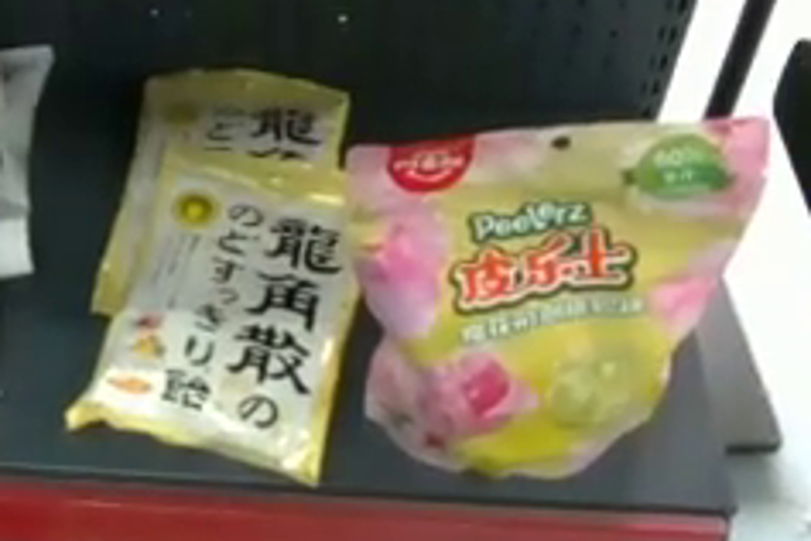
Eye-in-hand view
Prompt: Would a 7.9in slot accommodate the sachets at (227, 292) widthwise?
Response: Yes

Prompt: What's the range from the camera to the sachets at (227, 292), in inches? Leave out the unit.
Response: 24.5

